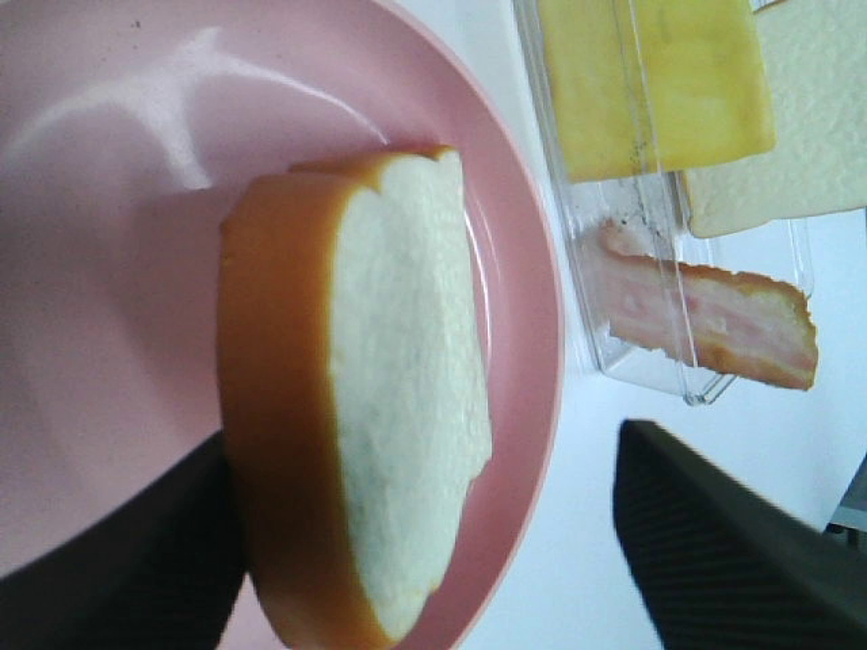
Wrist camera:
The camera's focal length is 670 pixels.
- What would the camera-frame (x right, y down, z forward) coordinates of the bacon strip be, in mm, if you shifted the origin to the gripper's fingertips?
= (115, -21, 121)
